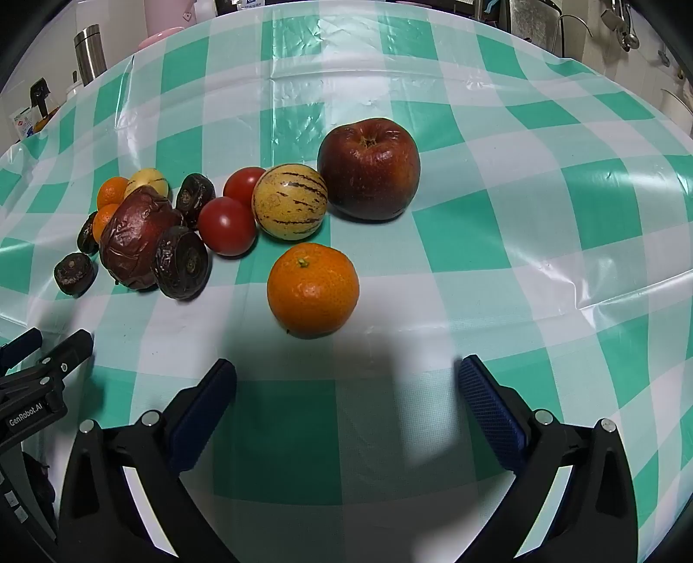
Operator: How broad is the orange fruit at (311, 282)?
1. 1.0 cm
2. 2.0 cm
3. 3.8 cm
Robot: 3
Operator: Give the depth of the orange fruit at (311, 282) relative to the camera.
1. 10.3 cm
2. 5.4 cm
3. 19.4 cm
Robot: 1
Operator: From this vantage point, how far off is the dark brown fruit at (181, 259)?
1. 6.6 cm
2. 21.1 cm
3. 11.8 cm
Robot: 3
